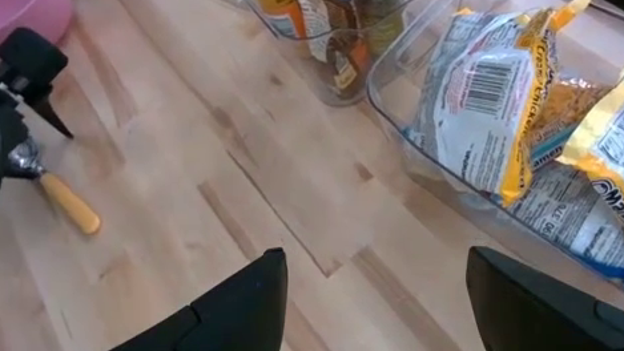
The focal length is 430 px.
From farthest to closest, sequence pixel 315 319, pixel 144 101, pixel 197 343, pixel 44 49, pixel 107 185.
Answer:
pixel 144 101 > pixel 107 185 > pixel 44 49 > pixel 315 319 > pixel 197 343

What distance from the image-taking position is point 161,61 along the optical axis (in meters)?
0.51

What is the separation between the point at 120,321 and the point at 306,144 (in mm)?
228

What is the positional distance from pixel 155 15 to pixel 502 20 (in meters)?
0.43

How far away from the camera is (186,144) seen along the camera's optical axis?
45.0cm

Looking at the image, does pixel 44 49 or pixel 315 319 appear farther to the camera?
pixel 44 49

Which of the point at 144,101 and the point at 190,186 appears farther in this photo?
the point at 144,101

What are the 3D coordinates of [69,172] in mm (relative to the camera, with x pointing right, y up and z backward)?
(-255, 3, -478)

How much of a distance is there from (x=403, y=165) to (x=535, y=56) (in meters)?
0.15

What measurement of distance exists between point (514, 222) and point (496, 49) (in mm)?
116

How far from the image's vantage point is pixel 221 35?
505mm

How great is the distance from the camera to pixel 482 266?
105 millimetres

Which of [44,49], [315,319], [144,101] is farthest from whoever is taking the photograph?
[144,101]

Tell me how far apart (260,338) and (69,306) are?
0.40 m

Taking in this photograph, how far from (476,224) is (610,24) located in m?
0.23

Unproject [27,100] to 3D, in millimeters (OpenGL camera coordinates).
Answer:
(-267, 70, -432)

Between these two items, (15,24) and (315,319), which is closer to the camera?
(315,319)

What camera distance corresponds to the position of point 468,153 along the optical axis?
26.4 centimetres

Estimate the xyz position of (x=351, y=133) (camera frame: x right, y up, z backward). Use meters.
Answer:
(0.038, 0.038, -0.401)

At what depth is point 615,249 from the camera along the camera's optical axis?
0.870 ft

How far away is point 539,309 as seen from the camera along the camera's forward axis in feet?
0.25

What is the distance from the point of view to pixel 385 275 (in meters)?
0.34

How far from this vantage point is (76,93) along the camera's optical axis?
529 millimetres
